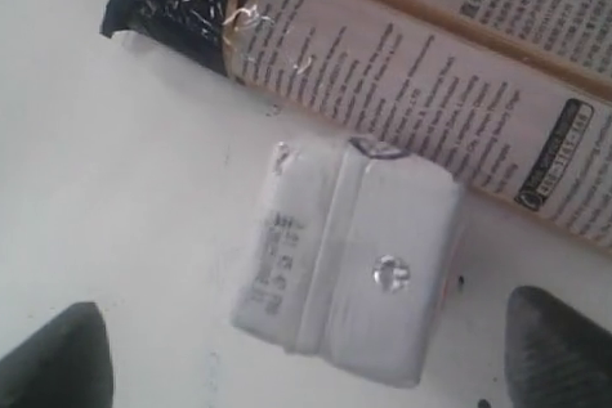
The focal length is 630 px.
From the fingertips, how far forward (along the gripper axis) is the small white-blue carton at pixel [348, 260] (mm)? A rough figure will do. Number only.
17
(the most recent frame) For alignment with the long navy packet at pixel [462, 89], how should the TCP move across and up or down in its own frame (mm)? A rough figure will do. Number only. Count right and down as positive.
+53, -29
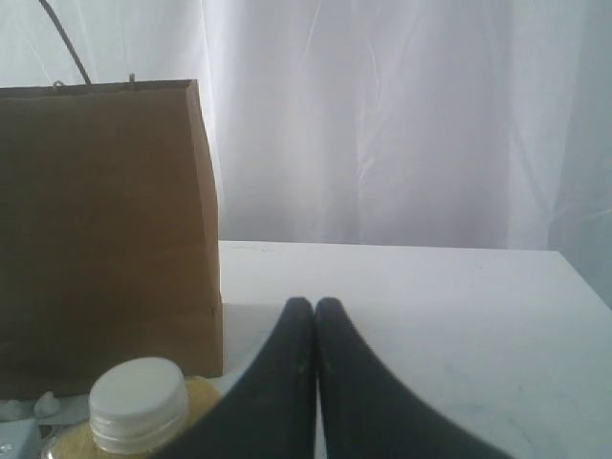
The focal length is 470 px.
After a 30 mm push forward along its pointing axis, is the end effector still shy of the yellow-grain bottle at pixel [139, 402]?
yes
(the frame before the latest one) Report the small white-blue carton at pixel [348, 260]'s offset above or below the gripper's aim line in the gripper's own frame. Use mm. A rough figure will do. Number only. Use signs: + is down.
-11
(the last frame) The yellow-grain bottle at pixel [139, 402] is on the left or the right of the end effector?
left
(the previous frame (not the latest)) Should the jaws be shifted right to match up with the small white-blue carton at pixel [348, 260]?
yes
